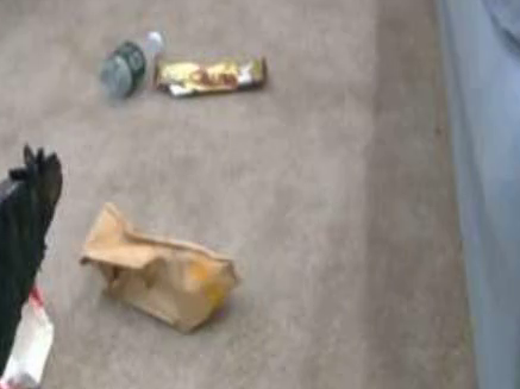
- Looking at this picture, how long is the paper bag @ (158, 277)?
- 6.9 inches
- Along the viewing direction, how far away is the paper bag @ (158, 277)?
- 26.1 inches
